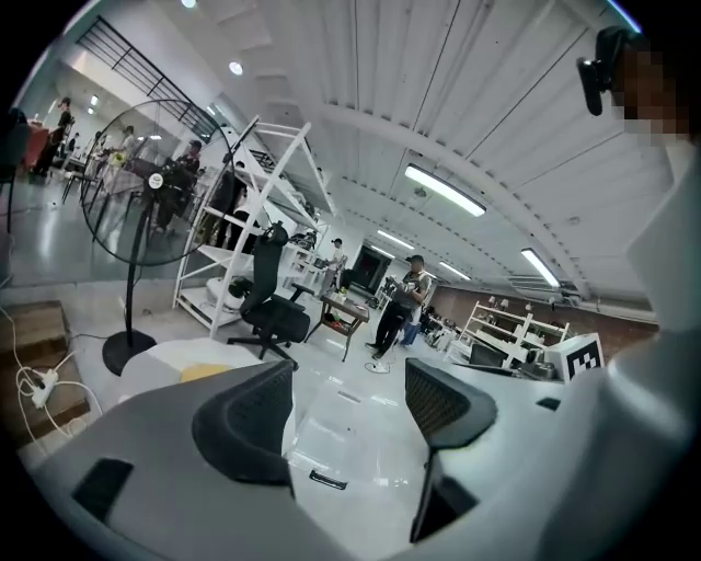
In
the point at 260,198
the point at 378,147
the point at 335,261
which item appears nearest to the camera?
the point at 260,198

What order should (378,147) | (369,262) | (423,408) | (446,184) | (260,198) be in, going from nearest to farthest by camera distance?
(423,408), (260,198), (446,184), (378,147), (369,262)

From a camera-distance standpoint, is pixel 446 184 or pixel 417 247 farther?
pixel 417 247

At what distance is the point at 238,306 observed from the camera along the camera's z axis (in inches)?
54.45

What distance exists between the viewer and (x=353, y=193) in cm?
394.4

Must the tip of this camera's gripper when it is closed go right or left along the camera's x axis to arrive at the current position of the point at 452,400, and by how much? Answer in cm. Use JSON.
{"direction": "right", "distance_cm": 2.9}

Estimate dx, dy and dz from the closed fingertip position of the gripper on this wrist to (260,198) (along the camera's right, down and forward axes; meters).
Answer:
(-0.698, -0.645, 0.967)

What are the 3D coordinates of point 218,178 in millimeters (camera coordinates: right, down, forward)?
(-1171, -875, 1079)

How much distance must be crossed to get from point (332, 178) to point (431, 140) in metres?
2.57

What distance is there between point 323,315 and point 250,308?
98.7 centimetres

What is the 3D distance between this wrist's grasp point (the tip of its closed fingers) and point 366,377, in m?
2.07

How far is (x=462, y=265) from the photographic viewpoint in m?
4.82

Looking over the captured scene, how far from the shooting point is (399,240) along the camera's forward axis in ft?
15.99

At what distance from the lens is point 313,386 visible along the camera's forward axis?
1.29 metres

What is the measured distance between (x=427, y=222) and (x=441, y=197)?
1115 millimetres

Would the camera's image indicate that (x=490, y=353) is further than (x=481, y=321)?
No

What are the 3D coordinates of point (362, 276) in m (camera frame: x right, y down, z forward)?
(0.288, -0.031, 4.850)

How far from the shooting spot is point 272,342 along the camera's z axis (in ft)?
4.49

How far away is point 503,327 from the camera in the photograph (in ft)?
10.91

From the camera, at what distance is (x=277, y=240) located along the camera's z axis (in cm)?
127.0

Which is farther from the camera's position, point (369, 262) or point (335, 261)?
point (369, 262)

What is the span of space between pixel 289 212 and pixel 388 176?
190.2 centimetres

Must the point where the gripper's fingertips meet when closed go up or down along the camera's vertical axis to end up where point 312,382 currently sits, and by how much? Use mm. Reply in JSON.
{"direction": "down", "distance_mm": 905}

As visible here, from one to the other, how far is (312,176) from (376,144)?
120.7cm

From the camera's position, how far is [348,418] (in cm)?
102.3

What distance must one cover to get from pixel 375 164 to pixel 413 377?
3221 millimetres

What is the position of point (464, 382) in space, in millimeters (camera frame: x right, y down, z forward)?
(43, 40, 49)
